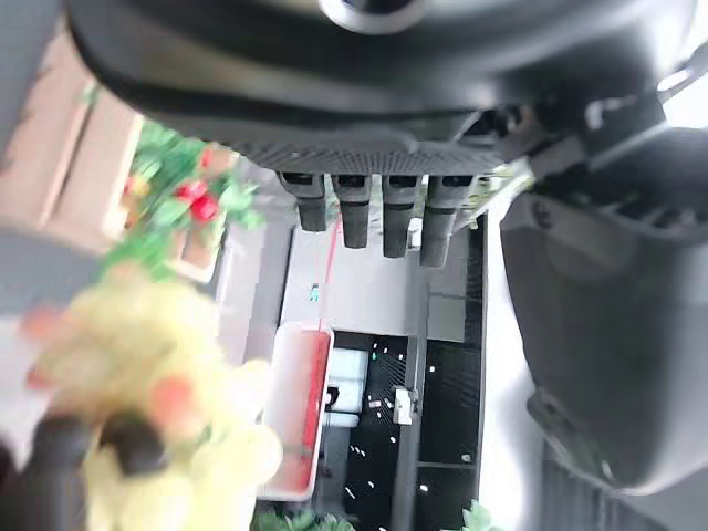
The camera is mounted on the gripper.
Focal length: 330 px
Looking through the camera, the surface at 562,320 is about 6.5 cm away.
Comparing how far the surface at 65,101 and the surface at 133,394 are from the camera, the farther is the surface at 65,101.
Along the camera's viewing axis, the surface at 176,371 is 14.7 cm out.
